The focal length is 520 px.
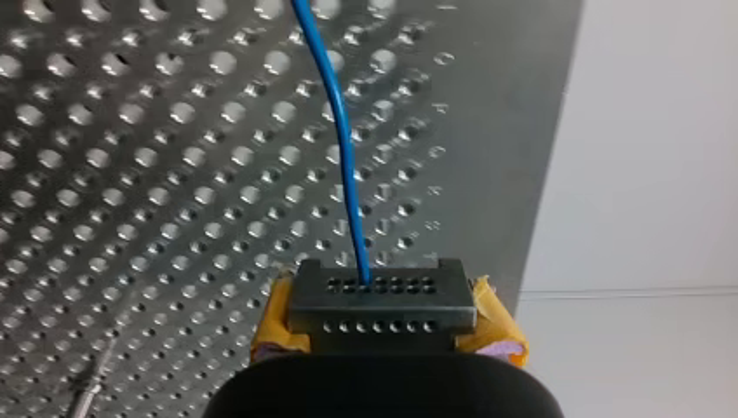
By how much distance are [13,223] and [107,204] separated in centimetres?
4.7

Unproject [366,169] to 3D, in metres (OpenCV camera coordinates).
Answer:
(-0.002, -0.024, 0.230)

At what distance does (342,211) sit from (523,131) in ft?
0.285

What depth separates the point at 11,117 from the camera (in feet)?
0.686

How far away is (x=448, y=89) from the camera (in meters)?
0.207

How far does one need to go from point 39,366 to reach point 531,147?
0.984 feet

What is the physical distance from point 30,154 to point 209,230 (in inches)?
3.11

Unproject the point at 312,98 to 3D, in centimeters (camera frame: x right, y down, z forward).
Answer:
(-2.3, -5.0, 20.8)

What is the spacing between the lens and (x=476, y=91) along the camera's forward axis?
8.17 inches

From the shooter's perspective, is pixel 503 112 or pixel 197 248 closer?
pixel 503 112

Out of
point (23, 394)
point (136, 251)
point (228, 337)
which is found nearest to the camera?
point (136, 251)

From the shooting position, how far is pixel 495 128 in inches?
8.59

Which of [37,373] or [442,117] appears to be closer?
[442,117]

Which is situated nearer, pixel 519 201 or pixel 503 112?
pixel 503 112

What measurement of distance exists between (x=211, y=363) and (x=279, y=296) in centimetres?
21.1

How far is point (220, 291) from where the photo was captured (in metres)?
0.273

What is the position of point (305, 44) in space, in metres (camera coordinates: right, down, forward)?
(-0.024, -0.066, 0.194)

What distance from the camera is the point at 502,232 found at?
0.253 m

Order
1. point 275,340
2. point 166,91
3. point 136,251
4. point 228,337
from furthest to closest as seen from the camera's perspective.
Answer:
point 228,337, point 136,251, point 166,91, point 275,340

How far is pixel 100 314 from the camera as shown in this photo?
0.281m

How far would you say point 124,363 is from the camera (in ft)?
1.007

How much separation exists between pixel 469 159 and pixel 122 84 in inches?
5.62

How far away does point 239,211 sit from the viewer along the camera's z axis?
24.2 cm
